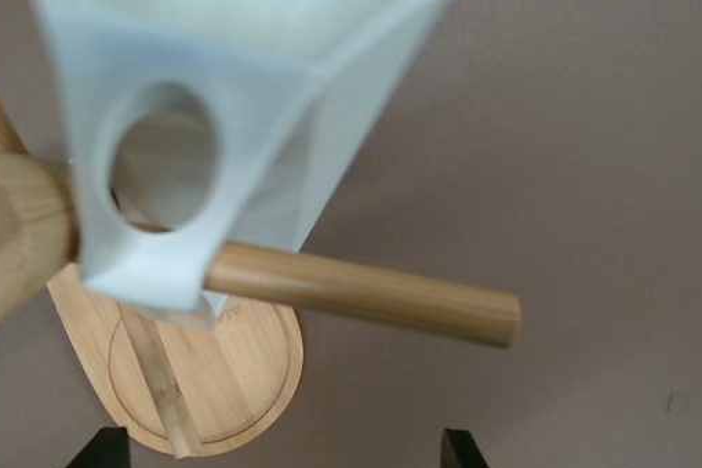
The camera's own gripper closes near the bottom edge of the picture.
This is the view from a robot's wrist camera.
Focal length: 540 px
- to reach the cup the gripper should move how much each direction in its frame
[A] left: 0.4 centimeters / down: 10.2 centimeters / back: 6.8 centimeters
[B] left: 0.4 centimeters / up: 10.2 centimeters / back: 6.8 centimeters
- B
